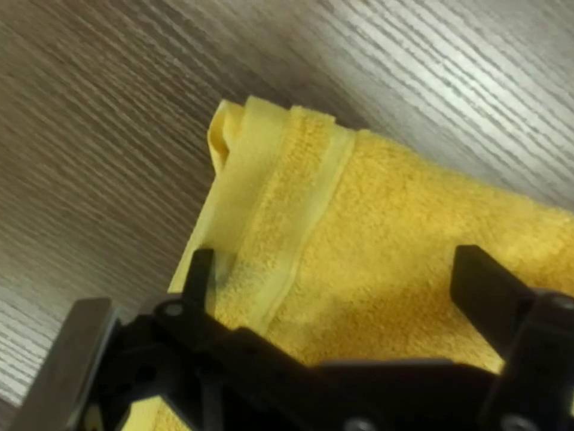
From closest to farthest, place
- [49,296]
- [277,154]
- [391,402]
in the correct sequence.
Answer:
[391,402] → [277,154] → [49,296]

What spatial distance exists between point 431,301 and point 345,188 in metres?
0.051

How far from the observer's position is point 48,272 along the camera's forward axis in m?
0.175

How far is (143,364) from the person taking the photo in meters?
0.101

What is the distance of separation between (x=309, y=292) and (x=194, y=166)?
0.213 feet

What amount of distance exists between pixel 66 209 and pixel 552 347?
6.44 inches

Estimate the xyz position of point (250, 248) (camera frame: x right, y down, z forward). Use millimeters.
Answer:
(-13, 11, 150)

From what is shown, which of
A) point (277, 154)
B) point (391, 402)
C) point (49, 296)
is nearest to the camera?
point (391, 402)

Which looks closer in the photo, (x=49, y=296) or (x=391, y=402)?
(x=391, y=402)

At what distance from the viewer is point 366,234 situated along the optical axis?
0.502 ft

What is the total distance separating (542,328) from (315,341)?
0.079m

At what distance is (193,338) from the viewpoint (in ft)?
0.331

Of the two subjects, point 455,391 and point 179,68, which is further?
point 179,68

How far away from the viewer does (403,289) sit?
15.8cm

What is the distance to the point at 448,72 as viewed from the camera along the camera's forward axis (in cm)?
16.7

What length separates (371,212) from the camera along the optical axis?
0.151 meters

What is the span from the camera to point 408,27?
0.533 ft

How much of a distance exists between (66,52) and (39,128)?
0.030 m

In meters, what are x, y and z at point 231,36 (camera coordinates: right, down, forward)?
(-0.020, -0.066, 0.161)

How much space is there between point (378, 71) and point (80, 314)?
130mm

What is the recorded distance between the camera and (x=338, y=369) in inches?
3.73

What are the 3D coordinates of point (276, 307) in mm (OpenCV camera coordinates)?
(-4, 33, 156)
